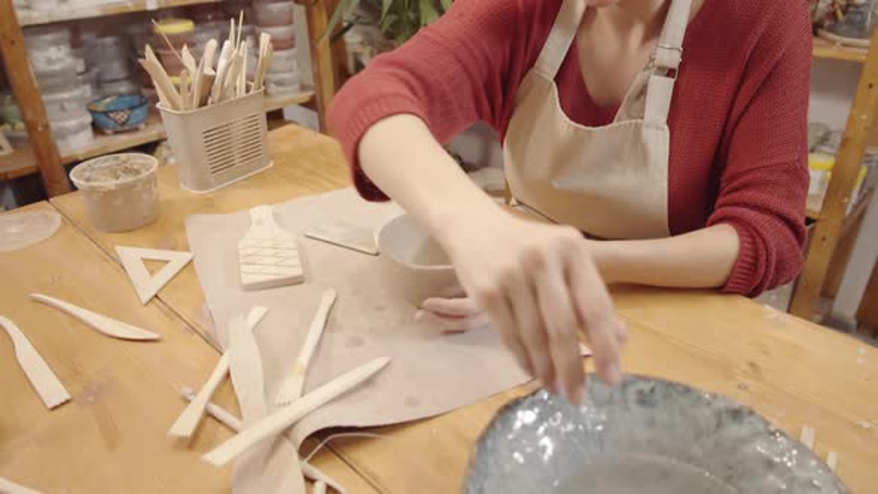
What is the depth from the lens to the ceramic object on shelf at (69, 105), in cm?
167.2
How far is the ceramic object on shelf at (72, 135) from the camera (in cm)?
169.9
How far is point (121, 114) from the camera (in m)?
1.787
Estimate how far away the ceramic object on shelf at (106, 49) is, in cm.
181.3
